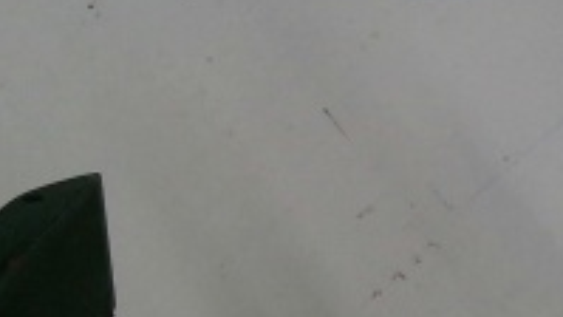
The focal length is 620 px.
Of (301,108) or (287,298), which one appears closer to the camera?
(287,298)

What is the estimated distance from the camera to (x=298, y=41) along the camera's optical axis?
266mm

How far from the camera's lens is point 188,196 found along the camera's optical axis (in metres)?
0.241

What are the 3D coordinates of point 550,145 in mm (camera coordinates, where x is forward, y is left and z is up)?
(246, -111, 5)

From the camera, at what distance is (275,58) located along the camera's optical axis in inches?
10.37

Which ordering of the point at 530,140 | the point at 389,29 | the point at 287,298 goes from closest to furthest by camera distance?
the point at 287,298 < the point at 530,140 < the point at 389,29

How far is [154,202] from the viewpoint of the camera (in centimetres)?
24.1

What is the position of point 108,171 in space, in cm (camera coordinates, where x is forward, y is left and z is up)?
(24.6, 6.7, -0.5)

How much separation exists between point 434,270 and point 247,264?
70mm

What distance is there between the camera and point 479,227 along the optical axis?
234mm

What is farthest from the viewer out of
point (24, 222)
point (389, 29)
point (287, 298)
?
point (389, 29)

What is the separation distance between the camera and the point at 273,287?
8.97 inches

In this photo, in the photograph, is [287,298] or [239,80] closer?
[287,298]

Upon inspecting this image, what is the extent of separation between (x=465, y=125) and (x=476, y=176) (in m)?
0.022

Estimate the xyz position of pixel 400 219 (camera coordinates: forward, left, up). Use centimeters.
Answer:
(23.6, -4.6, -2.4)

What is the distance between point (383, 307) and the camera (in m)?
0.224

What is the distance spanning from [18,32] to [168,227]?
111 millimetres

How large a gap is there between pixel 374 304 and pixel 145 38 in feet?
0.480

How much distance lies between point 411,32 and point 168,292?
0.149m

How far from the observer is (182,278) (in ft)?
0.754

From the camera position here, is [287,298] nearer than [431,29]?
Yes

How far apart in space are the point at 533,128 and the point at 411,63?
2.27 inches

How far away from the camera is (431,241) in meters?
0.233
